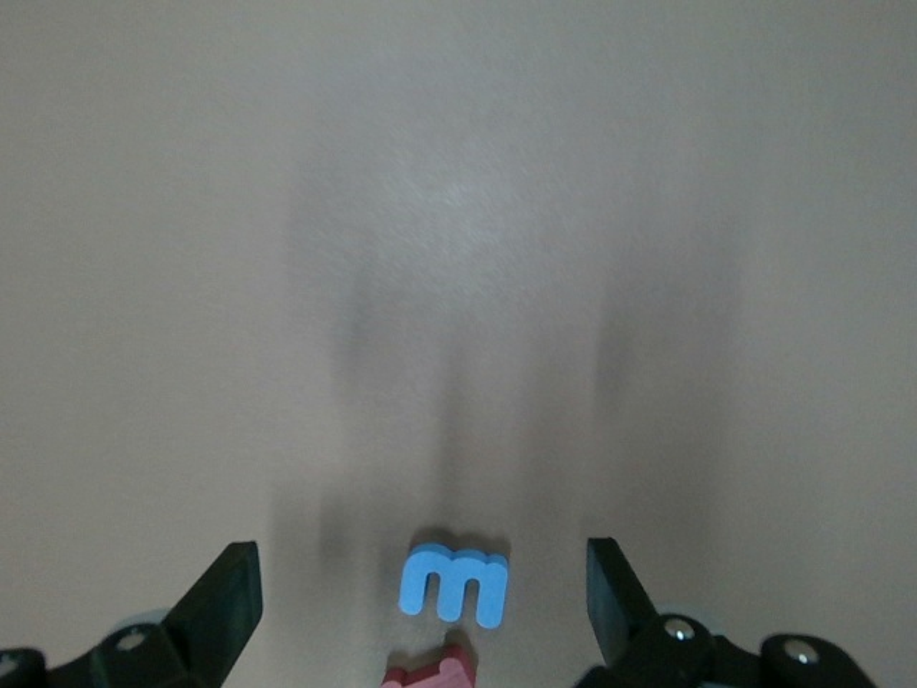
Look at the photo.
Aligning the claw with the blue letter @ (456, 566) in the gripper's frame takes 9 mm right and 21 mm down.
The forward offset of the blue letter @ (456, 566) from the gripper's fingertips along the gripper's pointing direction is 27 mm.
